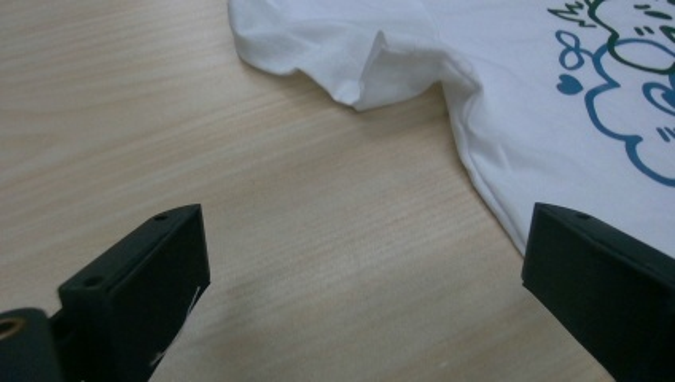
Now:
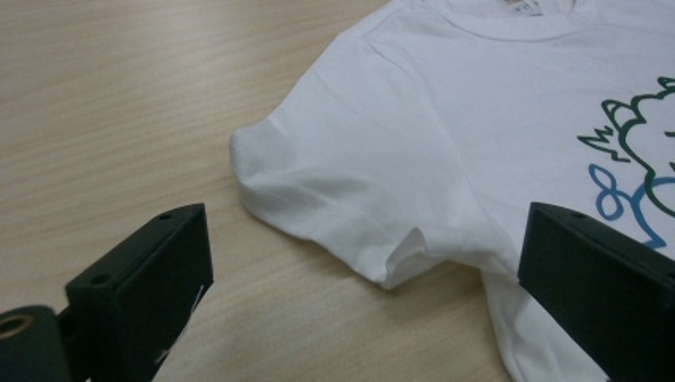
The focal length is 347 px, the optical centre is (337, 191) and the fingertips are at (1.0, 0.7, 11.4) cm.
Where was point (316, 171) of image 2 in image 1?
[302, 24]
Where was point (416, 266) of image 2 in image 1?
[384, 86]
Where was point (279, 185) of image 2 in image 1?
[270, 33]
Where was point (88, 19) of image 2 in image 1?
out of view
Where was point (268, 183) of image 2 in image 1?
[261, 32]
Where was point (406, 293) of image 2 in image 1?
[379, 119]
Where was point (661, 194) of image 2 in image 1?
[622, 51]
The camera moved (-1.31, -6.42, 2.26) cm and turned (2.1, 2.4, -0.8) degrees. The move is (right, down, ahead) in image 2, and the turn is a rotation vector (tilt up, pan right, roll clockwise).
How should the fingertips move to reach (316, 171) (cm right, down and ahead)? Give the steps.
Match in image 1: (302, 24)
Lens distortion: small
With the camera's turn undone = (302, 24) rotated by (-2.1, -2.4, 0.8) degrees = (290, 38)
Parallax in y = 38 - 171 = -133 px
Pixels from centre = 38 - 191 = -153 px
Depth = (focal length * move down - pixels from centre * move ahead) / parallax = (347 * (-6.42) - (-153) * 2.26) / (-133) = (-2227.74 - (-345.78)) / (-133) = -1881.96 / (-133) = 14.2 cm
Right of the camera = (x - centre x) * depth / focal length = (316 - 337) * 14.2 / 347 = -0.9 cm
Down from the camera = (y - centre y) * depth / focal length = (171 - 191) * 14.2 / 347 = -0.8 cm
Offset = (right, down, depth) - fingertips = (-0.9, -0.8, 14.2) - (1.0, 0.7, 11.4) = (-1.9, -1.5, 2.8) cm
Would the fingertips close on that exact spot? no
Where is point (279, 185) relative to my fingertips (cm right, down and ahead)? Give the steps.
Match in image 1: (270, 33)
Lens distortion: small
With the camera's turn undone = (270, 33) rotated by (-2.1, -2.4, 0.8) degrees = (258, 46)
Parallax in y = 46 - 185 = -139 px
Pixels from centre = 46 - 191 = -145 px
Depth = (focal length * move down - pixels from centre * move ahead) / parallax = (347 * (-6.42) - (-145) * 2.26) / (-139) = (-2227.74 - (-327.7)) / (-139) = -1900.04 / (-139) = 13.7 cm
Right of the camera = (x - centre x) * depth / focal length = (279 - 337) * 13.7 / 347 = -2.3 cm
Down from the camera = (y - centre y) * depth / focal length = (185 - 191) * 13.7 / 347 = -0.2 cm
Offset = (right, down, depth) - fingertips = (-2.3, -0.2, 13.7) - (1.0, 0.7, 11.4) = (-3.3, -0.9, 2.3) cm
Would the fingertips close on that exact spot? no
